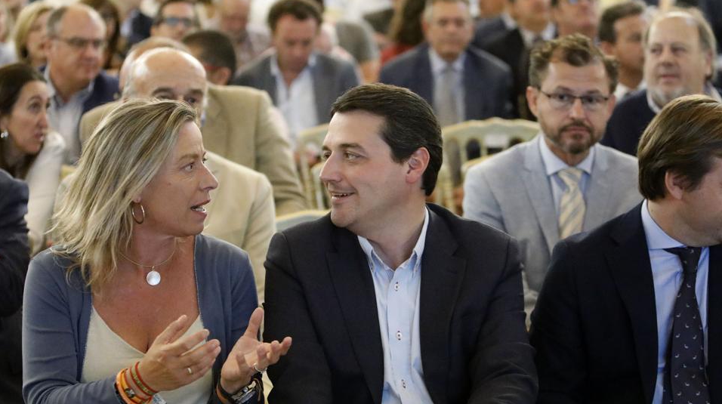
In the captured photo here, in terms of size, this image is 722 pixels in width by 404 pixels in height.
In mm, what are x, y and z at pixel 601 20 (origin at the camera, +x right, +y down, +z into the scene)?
(1326, -1003, 6415)

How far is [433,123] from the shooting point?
9.37ft

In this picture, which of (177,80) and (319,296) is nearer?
(319,296)

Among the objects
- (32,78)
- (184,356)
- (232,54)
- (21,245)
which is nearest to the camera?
(184,356)

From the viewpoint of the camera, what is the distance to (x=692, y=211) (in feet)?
9.36

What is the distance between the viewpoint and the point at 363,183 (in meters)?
2.76

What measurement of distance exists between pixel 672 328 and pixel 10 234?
6.20 ft

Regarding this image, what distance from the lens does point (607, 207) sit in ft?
12.5

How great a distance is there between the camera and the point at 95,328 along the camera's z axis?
2.64 meters

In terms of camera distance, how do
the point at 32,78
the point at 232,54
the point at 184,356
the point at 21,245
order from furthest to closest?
1. the point at 232,54
2. the point at 32,78
3. the point at 21,245
4. the point at 184,356

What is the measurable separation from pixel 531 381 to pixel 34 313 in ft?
3.79

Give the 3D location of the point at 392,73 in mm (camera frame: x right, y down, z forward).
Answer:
(185, -759, 6854)

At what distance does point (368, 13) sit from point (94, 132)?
8.05 m

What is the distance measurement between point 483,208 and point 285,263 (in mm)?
1212

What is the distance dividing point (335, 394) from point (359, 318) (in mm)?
189

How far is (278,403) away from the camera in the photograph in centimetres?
267

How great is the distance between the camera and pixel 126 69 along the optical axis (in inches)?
177

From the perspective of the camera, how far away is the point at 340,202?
9.08ft

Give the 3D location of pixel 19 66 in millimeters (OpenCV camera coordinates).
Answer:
(-1309, -518, 4410)

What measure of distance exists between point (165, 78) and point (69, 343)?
5.09 feet

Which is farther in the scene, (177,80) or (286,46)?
(286,46)

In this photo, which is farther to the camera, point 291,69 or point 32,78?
point 291,69

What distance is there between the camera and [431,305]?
108 inches
